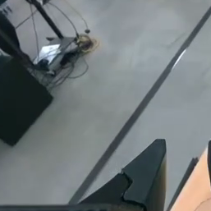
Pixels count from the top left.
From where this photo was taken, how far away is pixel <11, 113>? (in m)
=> 2.56m
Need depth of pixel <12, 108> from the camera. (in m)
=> 2.56m
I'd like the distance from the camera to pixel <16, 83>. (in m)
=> 2.56m
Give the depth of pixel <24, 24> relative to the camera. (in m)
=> 4.31m
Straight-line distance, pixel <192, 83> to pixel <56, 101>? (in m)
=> 1.39m
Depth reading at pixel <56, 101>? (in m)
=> 2.79m
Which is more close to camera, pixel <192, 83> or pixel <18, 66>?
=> pixel <192, 83>
